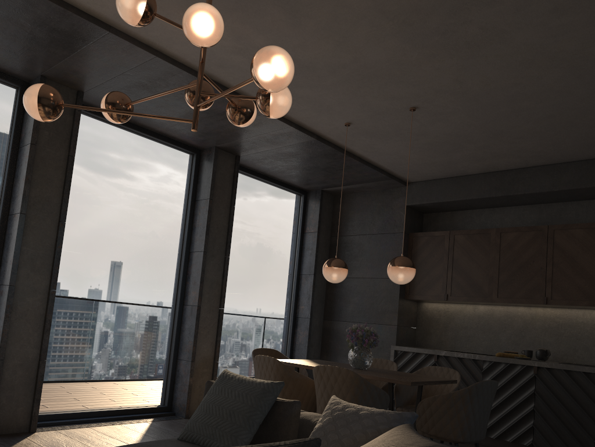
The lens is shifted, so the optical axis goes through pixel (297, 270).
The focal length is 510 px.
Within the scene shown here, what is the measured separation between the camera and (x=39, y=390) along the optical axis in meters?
4.36

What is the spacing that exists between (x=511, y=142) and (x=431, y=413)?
2.89m

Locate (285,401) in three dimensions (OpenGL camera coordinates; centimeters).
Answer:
(-7, -72, -283)

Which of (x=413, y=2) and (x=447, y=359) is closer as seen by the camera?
(x=413, y=2)

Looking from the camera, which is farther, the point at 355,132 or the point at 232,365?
the point at 232,365

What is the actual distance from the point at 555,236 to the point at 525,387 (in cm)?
164

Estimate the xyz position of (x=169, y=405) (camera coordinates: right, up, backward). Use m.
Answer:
(-1.40, -1.48, -5.62)

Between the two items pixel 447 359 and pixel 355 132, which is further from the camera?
pixel 447 359

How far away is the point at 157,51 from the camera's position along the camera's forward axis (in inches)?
153

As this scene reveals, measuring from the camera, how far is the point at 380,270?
676 cm

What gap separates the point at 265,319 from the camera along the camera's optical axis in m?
6.78

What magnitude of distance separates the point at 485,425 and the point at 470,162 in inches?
123

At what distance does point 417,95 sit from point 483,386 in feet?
7.74

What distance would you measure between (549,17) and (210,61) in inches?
93.1

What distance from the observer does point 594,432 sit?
15.9 ft

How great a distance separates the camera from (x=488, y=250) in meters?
5.98

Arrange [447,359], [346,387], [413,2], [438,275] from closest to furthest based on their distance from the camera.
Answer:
[413,2], [346,387], [447,359], [438,275]

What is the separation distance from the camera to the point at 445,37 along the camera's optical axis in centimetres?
338

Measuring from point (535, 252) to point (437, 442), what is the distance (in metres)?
2.32

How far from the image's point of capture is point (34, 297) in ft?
14.3

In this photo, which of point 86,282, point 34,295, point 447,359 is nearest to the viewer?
point 34,295

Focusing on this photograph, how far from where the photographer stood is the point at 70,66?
417cm

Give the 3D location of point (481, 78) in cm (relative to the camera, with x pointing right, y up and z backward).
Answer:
(138, 144, -386)
